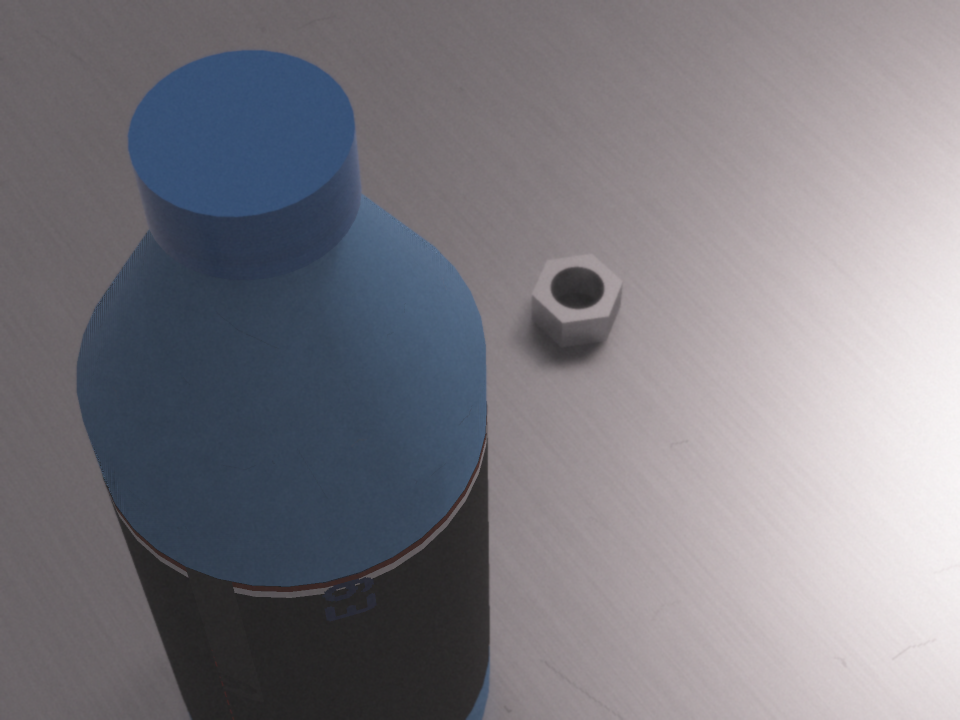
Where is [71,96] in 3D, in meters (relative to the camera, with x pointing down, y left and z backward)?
(-0.071, 0.110, -0.460)

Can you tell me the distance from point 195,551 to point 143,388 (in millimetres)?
28

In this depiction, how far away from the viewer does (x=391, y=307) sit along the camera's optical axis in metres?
0.245

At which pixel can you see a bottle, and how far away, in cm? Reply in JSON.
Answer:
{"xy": [291, 413], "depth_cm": 24.0}

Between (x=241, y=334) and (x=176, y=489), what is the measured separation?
0.093ft

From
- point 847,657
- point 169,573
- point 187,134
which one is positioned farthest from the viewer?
point 847,657

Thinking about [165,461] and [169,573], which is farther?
[169,573]

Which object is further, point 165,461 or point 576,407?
point 576,407

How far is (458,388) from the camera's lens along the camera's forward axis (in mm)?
257

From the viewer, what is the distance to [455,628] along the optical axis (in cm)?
30.2

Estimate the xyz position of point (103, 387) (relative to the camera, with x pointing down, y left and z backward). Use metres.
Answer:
(0.004, 0.056, -0.254)

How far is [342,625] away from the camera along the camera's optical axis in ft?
0.900

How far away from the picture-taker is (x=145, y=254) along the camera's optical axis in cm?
24.4

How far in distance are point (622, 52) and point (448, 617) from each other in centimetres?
22.0

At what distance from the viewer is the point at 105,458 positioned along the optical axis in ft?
0.837

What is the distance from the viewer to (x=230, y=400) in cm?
23.9

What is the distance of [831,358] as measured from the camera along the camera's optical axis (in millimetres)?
407

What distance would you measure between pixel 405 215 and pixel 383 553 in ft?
0.608
